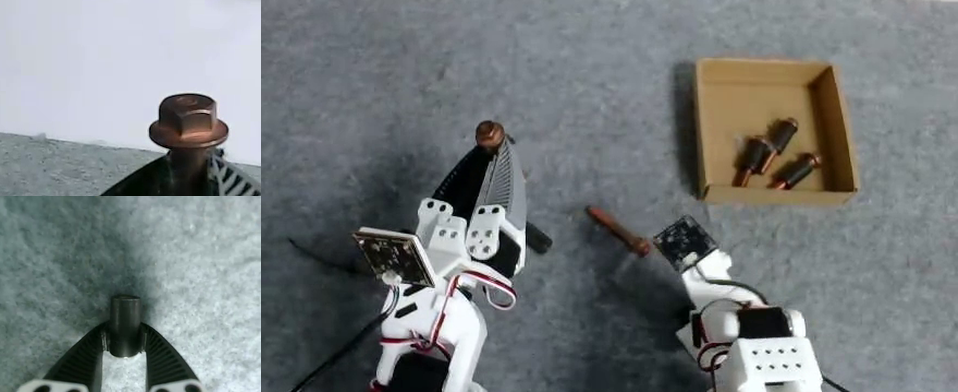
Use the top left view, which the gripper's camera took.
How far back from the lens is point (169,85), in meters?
about 0.482 meters
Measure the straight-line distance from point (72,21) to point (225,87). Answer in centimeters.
about 18.3 centimeters
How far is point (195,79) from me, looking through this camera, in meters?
about 0.481 meters
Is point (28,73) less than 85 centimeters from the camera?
yep
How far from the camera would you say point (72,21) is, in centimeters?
about 45.1 centimeters
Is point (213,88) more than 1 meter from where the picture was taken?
nope
